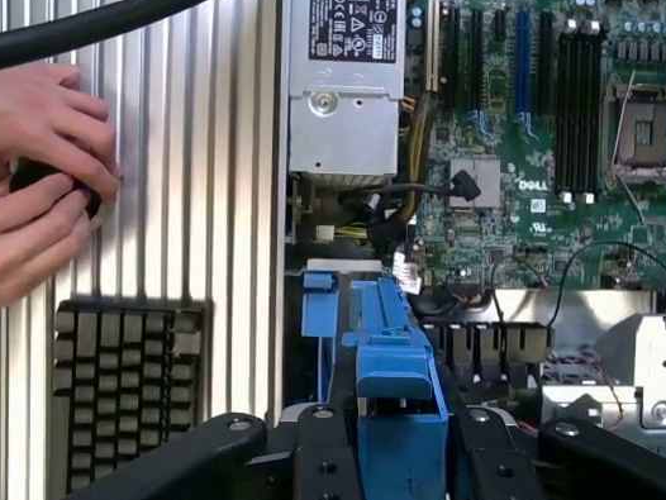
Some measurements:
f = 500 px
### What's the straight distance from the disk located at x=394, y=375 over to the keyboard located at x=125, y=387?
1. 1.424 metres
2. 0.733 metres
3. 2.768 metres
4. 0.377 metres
4.

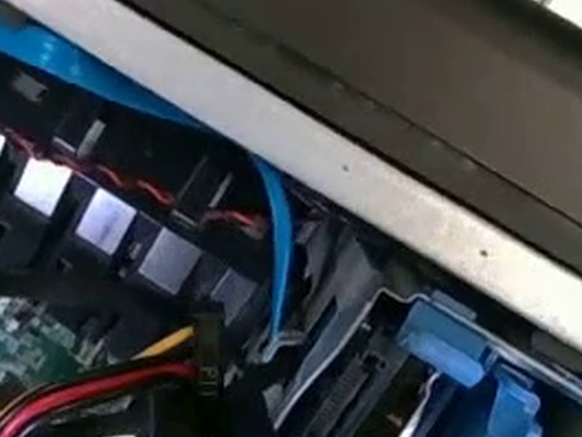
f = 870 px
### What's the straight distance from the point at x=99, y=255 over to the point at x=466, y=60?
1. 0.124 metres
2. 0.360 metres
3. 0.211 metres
1.

